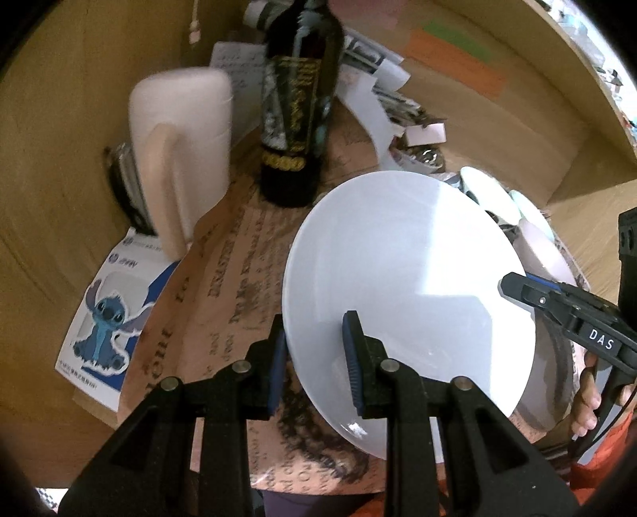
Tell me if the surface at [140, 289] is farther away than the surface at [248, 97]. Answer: no
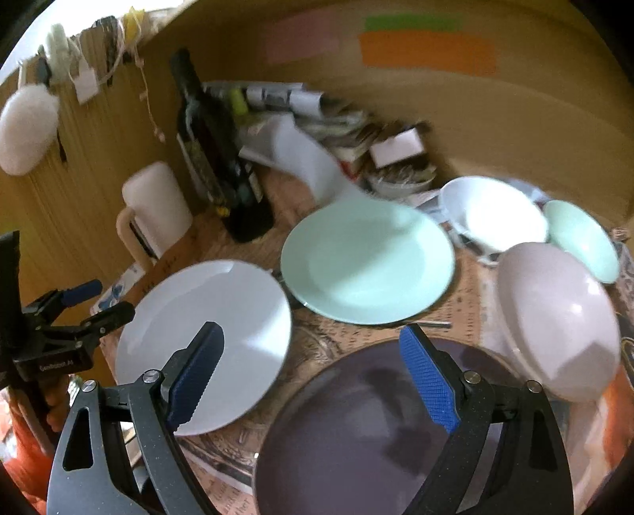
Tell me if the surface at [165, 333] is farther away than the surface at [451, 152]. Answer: no
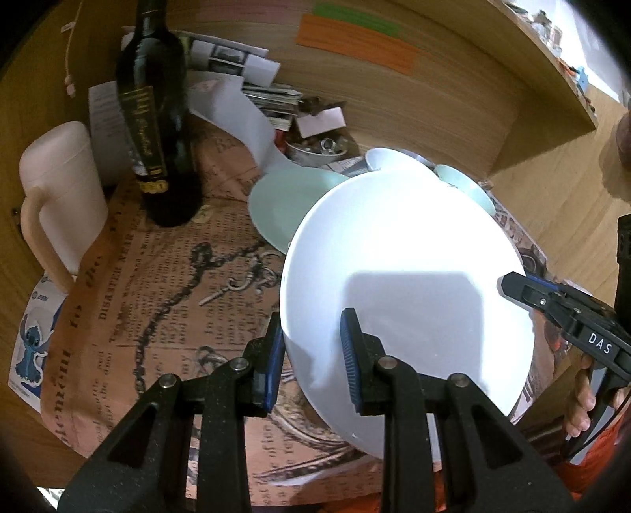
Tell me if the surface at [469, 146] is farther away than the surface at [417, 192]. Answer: yes
